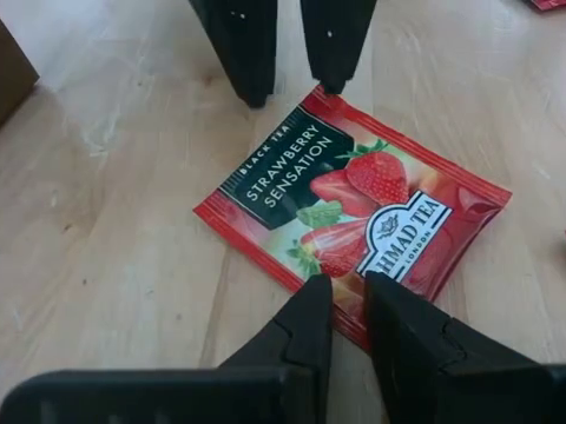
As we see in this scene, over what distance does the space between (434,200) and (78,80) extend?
0.152m

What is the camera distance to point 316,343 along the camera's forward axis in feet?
0.214

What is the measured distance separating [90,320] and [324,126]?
0.307 feet

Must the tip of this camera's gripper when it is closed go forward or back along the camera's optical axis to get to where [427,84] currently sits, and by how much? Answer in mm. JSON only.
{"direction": "forward", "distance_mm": 39}

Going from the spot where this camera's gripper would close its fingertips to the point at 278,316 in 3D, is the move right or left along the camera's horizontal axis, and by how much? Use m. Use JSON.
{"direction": "left", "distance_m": 0.018}

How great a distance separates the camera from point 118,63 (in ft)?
0.563

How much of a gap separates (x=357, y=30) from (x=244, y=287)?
0.085 m

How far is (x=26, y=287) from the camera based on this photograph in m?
0.118

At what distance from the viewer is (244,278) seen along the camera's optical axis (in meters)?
0.109

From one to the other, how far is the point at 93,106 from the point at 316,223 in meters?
0.107

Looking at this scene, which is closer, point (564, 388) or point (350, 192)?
point (564, 388)

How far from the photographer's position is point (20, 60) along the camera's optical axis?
0.161 m

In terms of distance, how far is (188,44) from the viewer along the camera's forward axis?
0.579ft

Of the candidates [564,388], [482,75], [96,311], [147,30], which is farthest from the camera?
[147,30]

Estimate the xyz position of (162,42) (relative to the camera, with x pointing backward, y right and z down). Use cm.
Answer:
(-17.8, -5.5, -7.7)

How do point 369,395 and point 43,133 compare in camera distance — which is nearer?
point 369,395

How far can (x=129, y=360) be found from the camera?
103 millimetres

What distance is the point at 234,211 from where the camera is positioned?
0.118 m

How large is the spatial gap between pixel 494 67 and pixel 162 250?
14.5cm

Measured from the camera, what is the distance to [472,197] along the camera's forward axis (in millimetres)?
110

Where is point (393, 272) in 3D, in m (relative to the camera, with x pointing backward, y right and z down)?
(-0.102, 0.030, 0.017)

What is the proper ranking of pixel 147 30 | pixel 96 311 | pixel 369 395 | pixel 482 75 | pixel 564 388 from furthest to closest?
pixel 147 30 → pixel 482 75 → pixel 96 311 → pixel 369 395 → pixel 564 388

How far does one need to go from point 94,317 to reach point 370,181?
0.294ft

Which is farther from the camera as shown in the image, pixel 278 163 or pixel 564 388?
pixel 278 163

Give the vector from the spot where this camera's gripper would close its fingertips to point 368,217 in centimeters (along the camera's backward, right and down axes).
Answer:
(-0.2, 0.8, -1.9)

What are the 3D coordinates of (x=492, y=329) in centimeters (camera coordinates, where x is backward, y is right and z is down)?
(-9.9, 5.7, 3.2)

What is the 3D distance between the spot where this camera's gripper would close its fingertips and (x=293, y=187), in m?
0.033
